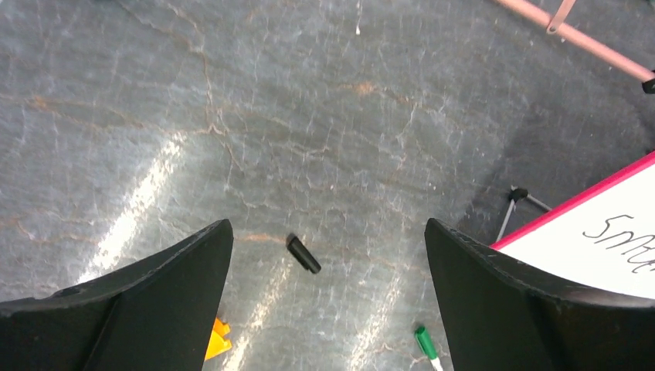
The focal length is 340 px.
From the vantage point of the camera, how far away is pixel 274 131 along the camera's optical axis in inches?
12.30

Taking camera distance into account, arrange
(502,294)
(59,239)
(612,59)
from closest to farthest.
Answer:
1. (502,294)
2. (59,239)
3. (612,59)

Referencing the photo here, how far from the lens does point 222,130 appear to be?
0.297m

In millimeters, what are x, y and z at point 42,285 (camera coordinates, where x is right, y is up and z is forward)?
(-229, -77, 260)

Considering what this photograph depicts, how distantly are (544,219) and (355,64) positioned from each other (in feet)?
0.728

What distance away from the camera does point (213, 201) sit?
299 mm

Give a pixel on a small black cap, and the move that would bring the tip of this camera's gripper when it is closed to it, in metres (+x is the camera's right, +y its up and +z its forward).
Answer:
[303,253], offset (-0.026, -0.046, 0.171)

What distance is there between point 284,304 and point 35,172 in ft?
0.762

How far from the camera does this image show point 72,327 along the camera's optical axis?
6.4 cm

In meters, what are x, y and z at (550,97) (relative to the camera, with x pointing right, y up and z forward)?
(0.280, 0.115, 0.428)

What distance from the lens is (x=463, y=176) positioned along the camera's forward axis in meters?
0.390

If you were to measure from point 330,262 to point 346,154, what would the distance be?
111 mm

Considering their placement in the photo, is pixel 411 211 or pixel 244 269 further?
pixel 411 211

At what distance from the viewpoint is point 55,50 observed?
25.2cm

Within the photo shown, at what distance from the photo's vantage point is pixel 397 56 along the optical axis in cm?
34.9

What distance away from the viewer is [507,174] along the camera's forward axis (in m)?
0.412

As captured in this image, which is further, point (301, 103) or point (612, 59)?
point (612, 59)

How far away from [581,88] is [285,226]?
0.434 meters
